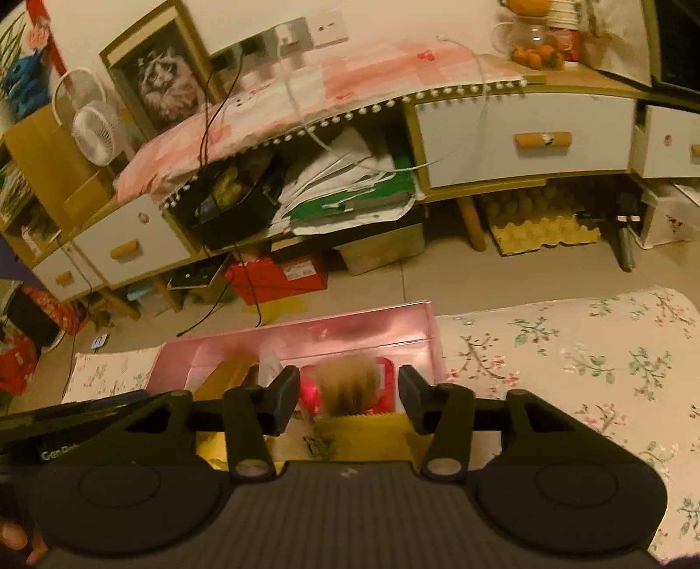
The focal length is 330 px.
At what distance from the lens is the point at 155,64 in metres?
0.553

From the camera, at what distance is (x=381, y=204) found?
540mm

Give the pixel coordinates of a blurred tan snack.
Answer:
[348,382]

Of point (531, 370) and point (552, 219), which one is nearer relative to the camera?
point (531, 370)

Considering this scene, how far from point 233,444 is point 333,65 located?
2.075 ft

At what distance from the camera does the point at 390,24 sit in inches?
21.30

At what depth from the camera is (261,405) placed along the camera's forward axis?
3.70 inches

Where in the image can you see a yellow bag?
[371, 433]

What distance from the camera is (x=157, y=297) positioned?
34.49 inches

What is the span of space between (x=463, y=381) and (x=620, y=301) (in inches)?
6.45

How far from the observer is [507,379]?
8.09 inches

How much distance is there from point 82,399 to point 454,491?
0.480m

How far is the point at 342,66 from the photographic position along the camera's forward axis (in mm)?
481

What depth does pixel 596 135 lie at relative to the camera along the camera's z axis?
1.380 ft

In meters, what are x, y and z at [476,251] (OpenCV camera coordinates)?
(0.300, -0.106, 0.717)

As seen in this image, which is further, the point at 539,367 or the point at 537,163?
the point at 537,163

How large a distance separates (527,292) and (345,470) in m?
0.667

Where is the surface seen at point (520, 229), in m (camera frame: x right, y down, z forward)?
(0.410, -0.161, 0.684)

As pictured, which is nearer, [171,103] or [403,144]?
[403,144]
